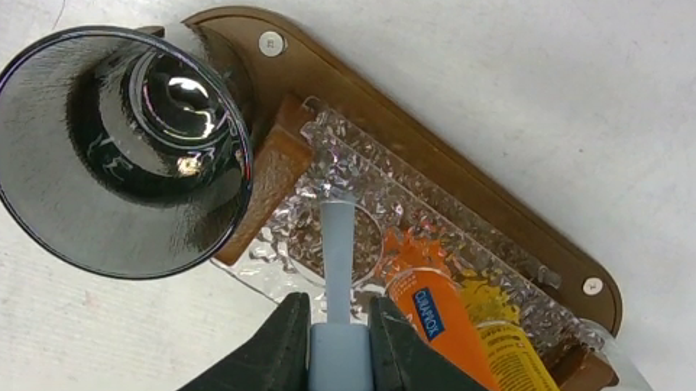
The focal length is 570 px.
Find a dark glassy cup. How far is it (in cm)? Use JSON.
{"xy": [115, 133], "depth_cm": 24.3}
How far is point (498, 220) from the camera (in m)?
0.311
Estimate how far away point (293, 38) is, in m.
0.267
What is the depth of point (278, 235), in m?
0.234
